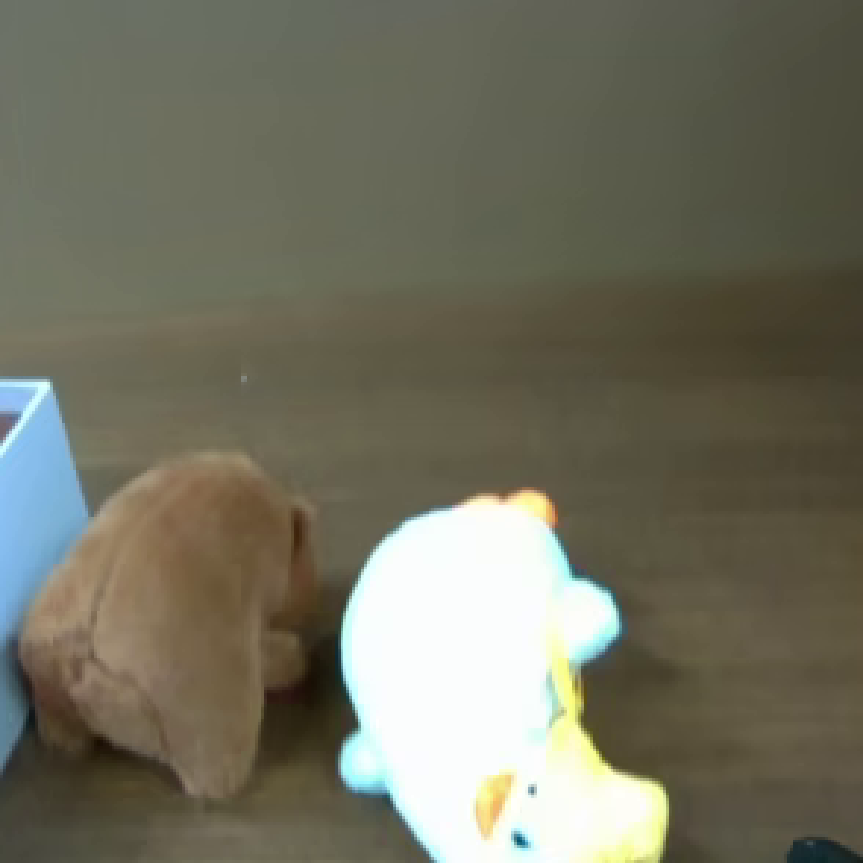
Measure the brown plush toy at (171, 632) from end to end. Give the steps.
True span ≈ 9.9 cm
Opposite edges: (112, 742), (261, 468)
Apparent span = √((261 - 112)² + (742 - 468)²) = 312 px
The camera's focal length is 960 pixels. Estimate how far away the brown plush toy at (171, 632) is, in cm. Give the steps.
Distance = focal length × true span / apparent span = 960 × 9.9 / 312 = 30.5 cm
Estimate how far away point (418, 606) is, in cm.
28.5
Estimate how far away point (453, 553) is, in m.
0.291
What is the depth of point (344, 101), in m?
0.543
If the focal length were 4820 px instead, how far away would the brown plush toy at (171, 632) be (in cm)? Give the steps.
Distance = focal length × true span / apparent span = 4820 × 9.9 / 312 = 152.9 cm
